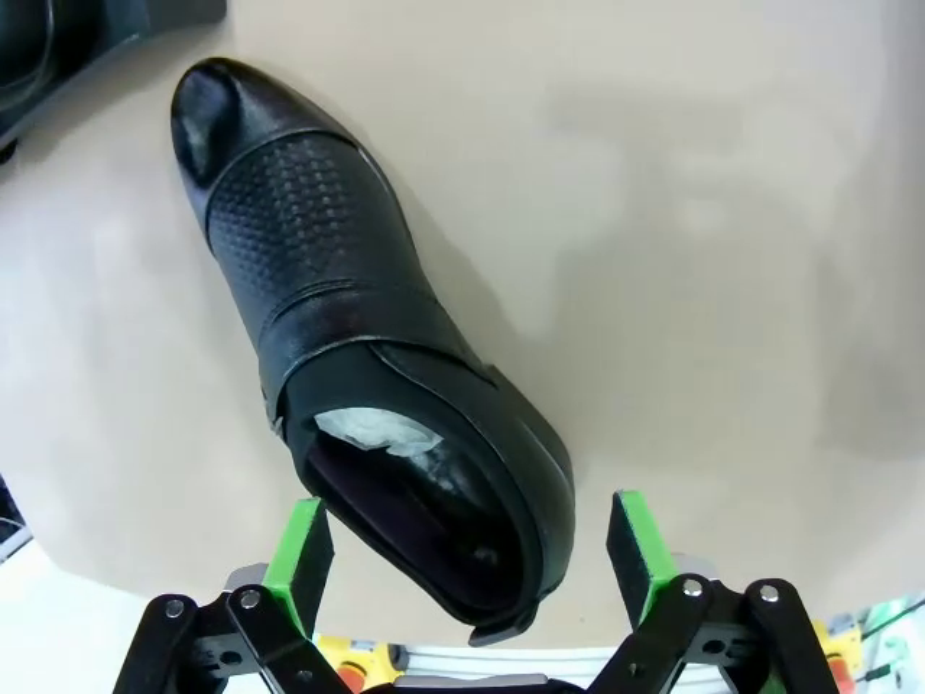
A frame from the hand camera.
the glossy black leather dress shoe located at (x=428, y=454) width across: 71 millimeters
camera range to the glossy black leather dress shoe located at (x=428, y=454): 186 millimeters
